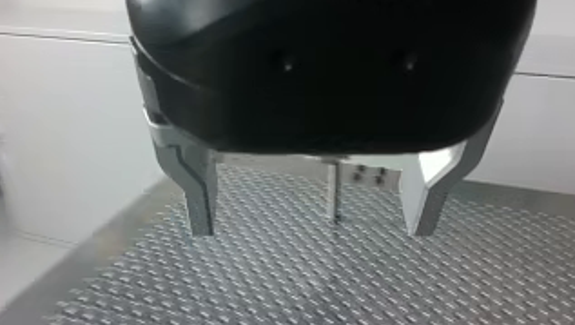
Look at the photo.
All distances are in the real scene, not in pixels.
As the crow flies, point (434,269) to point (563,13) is 932 mm.
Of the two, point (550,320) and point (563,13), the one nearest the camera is point (550,320).
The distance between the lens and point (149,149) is 1470 mm.
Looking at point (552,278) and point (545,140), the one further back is point (545,140).
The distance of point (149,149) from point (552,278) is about 1124 mm.
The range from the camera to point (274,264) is 573 mm.
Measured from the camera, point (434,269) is 567 mm away.
